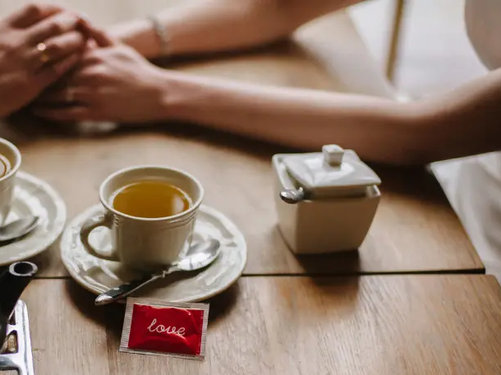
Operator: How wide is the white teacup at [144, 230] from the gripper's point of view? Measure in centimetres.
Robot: 8.7 cm
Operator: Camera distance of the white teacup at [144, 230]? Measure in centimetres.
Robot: 82.8 cm
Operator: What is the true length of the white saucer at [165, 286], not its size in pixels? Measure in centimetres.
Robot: 15.3 cm
